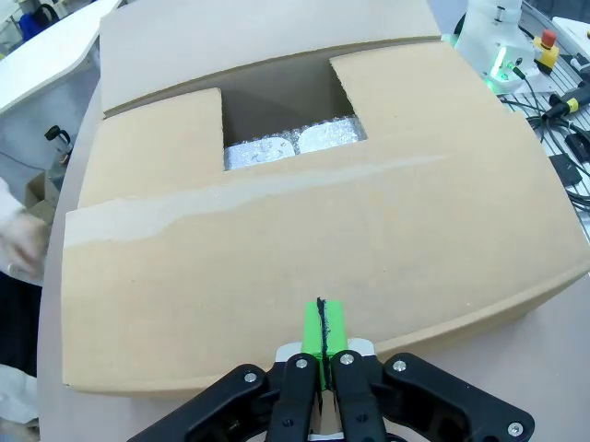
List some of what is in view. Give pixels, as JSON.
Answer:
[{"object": "clocks", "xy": [290, 145]}]

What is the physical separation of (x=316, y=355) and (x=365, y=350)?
18 millimetres

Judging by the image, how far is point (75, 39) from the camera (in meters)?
0.715

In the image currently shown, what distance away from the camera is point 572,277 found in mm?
151

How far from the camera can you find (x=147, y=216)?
0.188m

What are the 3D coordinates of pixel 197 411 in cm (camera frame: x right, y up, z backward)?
(-2.8, -5.4, -8.4)

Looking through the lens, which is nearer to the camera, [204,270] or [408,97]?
[204,270]

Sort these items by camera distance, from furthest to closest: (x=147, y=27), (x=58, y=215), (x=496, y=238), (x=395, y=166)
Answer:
(x=58, y=215)
(x=147, y=27)
(x=395, y=166)
(x=496, y=238)

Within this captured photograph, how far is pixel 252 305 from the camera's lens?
0.162m

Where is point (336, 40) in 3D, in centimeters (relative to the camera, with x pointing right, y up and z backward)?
(3.9, 16.6, -26.7)

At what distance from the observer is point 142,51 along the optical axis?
269 millimetres

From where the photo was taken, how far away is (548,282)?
15.1 centimetres

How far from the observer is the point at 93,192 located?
228mm

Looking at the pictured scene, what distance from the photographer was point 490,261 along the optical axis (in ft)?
0.512

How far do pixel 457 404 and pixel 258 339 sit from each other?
0.329 feet

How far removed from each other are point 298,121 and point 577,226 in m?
0.268

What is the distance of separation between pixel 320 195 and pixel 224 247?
0.193 feet

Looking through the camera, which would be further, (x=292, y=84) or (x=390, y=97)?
(x=292, y=84)
